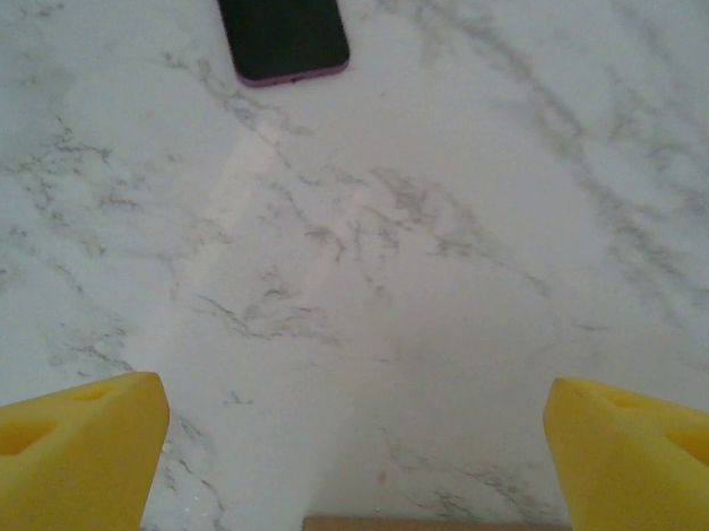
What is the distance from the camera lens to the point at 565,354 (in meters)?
0.272

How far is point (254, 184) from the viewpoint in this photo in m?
0.258

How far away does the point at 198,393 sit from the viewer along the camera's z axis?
239 mm

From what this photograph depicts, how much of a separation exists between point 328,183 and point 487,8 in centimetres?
16.7

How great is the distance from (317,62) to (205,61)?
0.067 metres

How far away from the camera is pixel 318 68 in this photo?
264 mm

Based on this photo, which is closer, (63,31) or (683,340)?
(63,31)

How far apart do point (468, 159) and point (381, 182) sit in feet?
0.194

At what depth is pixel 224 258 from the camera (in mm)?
250

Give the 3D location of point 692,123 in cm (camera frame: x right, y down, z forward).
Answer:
(23.8, -10.0, 30.8)

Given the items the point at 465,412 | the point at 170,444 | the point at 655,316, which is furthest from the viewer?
the point at 655,316

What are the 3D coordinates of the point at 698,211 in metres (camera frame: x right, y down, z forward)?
(0.235, -0.037, 0.300)

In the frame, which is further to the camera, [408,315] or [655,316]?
[655,316]

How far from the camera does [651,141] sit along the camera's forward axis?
11.87 inches

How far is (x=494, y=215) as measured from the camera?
10.92 inches

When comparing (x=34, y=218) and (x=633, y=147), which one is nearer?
(x=34, y=218)

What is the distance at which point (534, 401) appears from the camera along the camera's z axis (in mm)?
266

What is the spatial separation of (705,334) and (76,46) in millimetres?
429

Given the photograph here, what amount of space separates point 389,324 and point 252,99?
0.157m

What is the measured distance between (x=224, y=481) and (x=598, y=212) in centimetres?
27.9

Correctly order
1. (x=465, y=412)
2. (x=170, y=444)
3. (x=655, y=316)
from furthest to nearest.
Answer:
1. (x=655, y=316)
2. (x=465, y=412)
3. (x=170, y=444)

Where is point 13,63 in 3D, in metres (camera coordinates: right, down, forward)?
(-0.193, -0.114, 0.246)

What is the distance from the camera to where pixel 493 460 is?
0.258 metres
